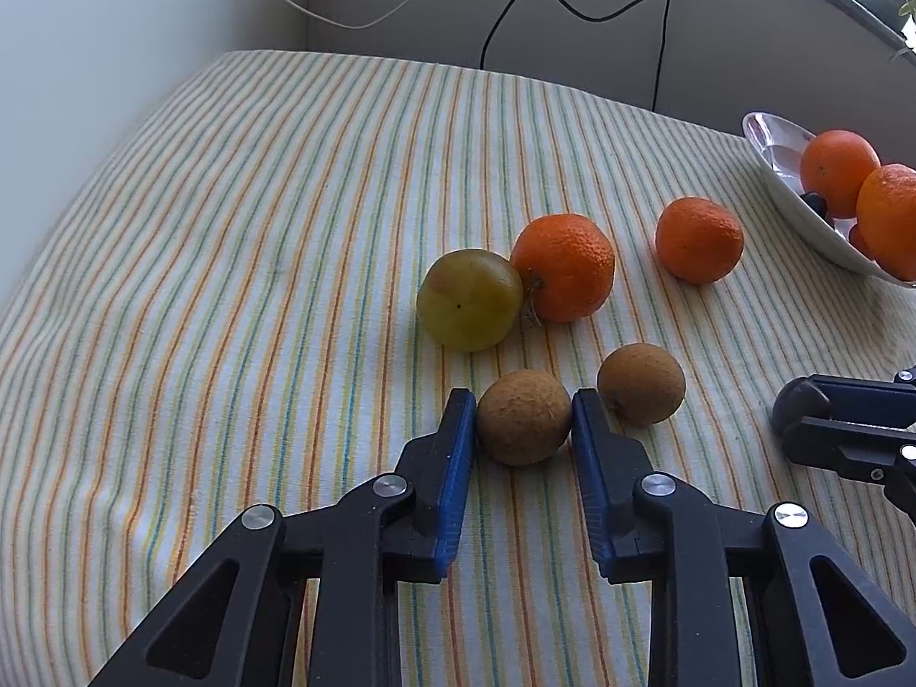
If the gripper fingers can only open to 15 mm, is the green-yellow fruit at (470, 300) narrow enough to fit between them?
No

The tangerine at (699, 240) stays where it is. Does the green-yellow fruit at (470, 300) need to be moved left or right to reach it?
Right

In the image, does the tangerine at (699, 240) appear up or down from the round brown fruit at (524, 416)?
Up

To bring the round brown fruit at (524, 416) to the tangerine at (699, 240), should the robot move it toward the left or the right side of the image?
Right

When the green-yellow fruit at (470, 300) is moved to the round brown fruit at (524, 416), is the motion up or down in the image?
Down

If the gripper picked up the round brown fruit at (524, 416), would it bring it closer to the camera or farther from the camera to place it at the tangerine at (699, 240)?
Farther

